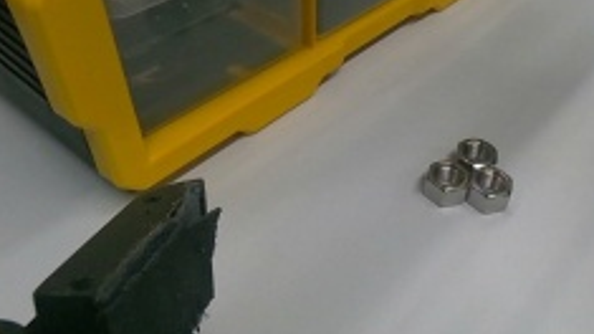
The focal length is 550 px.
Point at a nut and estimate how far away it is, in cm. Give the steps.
Position in the image: (446, 183)
Edges: (446, 160), (446, 206)
Size in the image = 206 - 160 = 46 px
Real size: about 2.3 cm
Distance = focal length * real size / size in the image = 550 * 2.3 / 46 = 27.5 cm
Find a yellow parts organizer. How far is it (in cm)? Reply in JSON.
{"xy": [200, 1], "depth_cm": 24.5}
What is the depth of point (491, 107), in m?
0.333
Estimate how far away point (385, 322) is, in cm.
22.6
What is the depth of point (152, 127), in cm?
25.6
